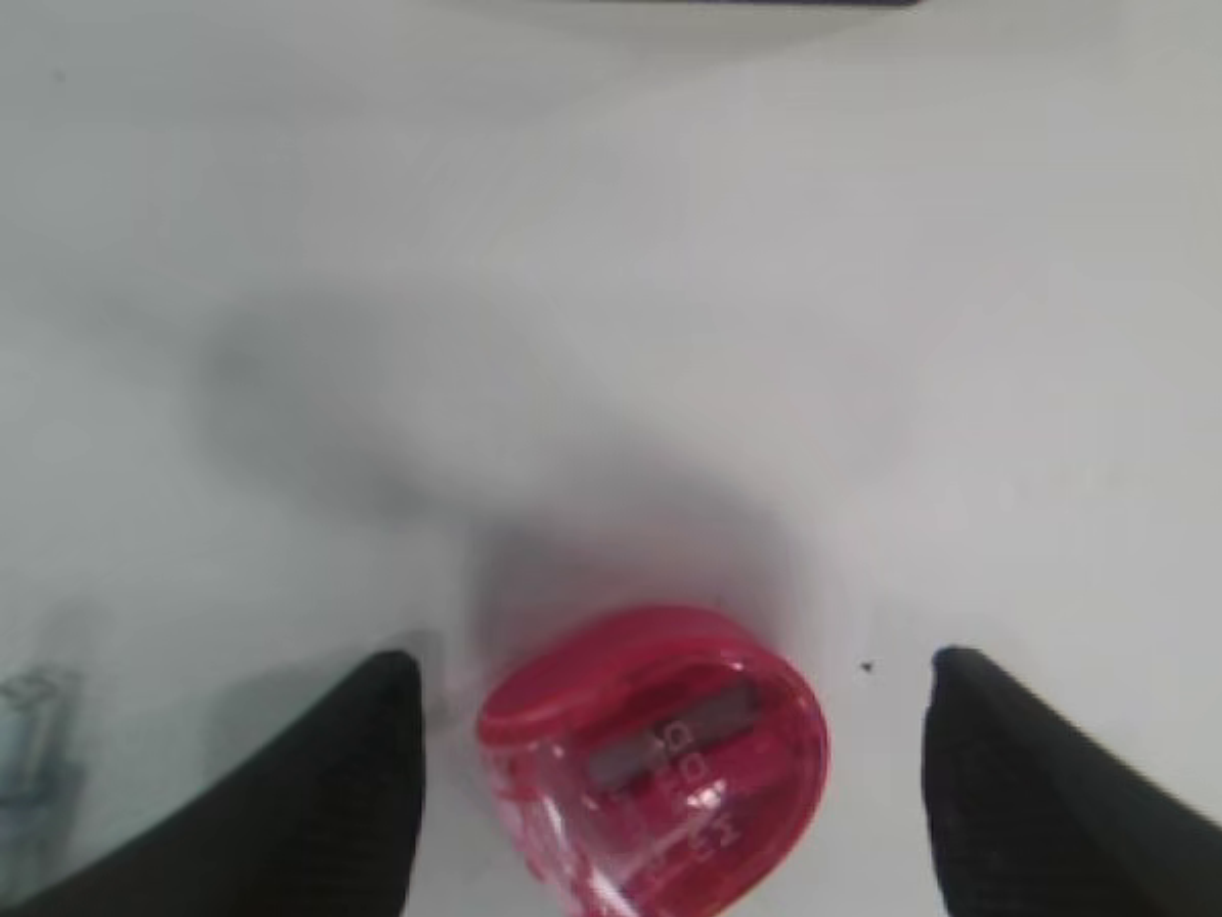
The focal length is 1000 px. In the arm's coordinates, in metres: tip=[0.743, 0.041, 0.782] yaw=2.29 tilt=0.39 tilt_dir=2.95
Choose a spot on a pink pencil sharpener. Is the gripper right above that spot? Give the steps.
Pink pencil sharpener: at (656, 774)
Where the gripper would land: (675, 723)
Offset right in the image ≈ -0.002 m
Offset up in the image ≈ -0.006 m
Image right, in the arm's axes = (cos(yaw), sin(yaw)) = (cos(2.29), sin(2.29)) = (-0.659, 0.752)
Image up, in the arm's axes = (-sin(yaw), cos(yaw)) = (-0.752, -0.659)
Move = offset right × image right + offset up × image up = -0.002 × (-0.659, 0.752) + (-0.006) × (-0.752, -0.659) = (0.006, 0.002) m
Goal = tip + move = (0.743, 0.041) + (0.006, 0.002) = (0.749, 0.043) m
Length of the move = √(0.006² + 0.002²) = 0.006 m
Lined up (within 0.02 m)? 0.006 < 0.02, so yes
